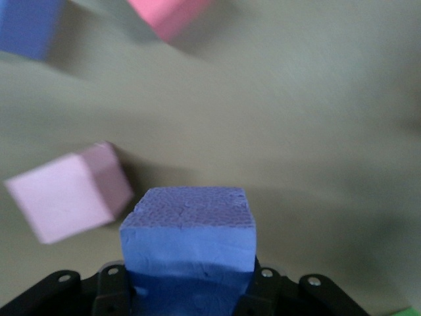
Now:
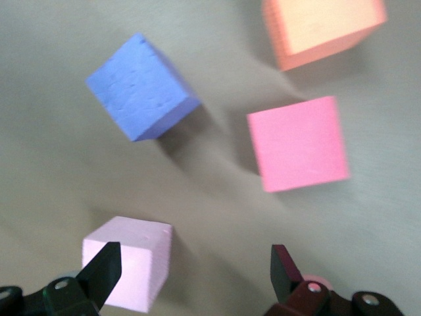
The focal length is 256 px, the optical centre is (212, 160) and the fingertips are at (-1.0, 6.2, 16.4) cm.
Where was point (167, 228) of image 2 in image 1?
[102, 143]
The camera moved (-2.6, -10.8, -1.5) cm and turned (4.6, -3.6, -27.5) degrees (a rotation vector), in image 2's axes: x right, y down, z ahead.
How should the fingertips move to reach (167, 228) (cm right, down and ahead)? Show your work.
In image 1: (102, 143)
Lens distortion: small
Corrected for the turn = (102, 143) rotated by (-4.6, 3.6, 27.5) degrees = (136, 119)
Shift in y = 119 - 228 = -109 px
Pixels from centre = 119 - 160 = -41 px
Depth = (focal length · move down - pixels from centre · move ahead) / shift = (256 · (-10.8) - (-41) · (-1.5)) / (-109) = (-2764.8 - 61.5) / (-109) = -2826.3 / (-109) = 25.9 cm
Right of the camera = (x - centre x) · depth / focal length = (167 - 212) · 25.9 / 256 = -4.6 cm
Down from the camera = (y - centre y) · depth / focal length = (228 - 160) · 25.9 / 256 = 6.9 cm
Offset = (right, down, depth) - fingertips = (-4.6, 6.9, 25.9) - (-1.0, 6.2, 16.4) = (-3.6, 0.7, 9.5) cm
Would closing now pinch that exact spot? no
